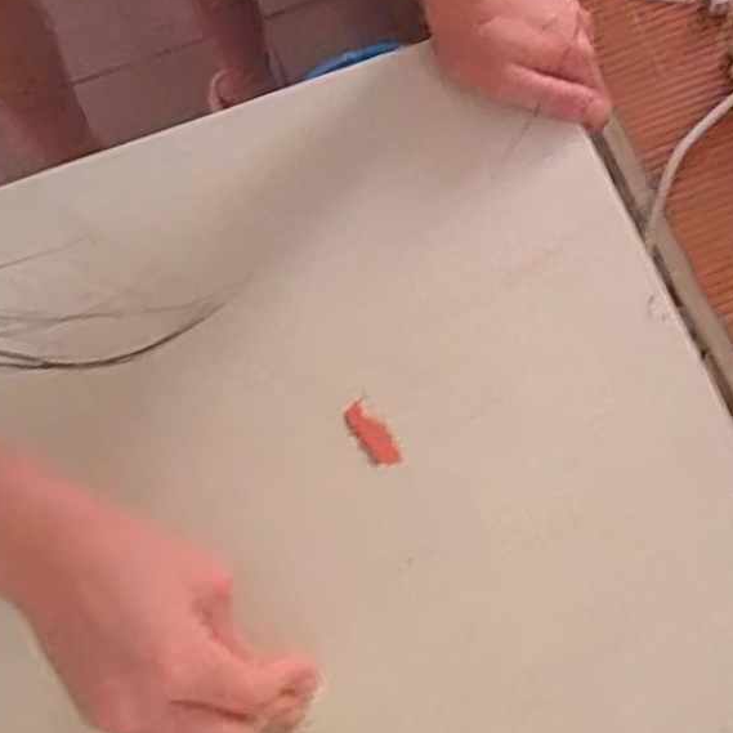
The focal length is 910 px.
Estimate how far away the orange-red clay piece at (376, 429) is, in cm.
47.9
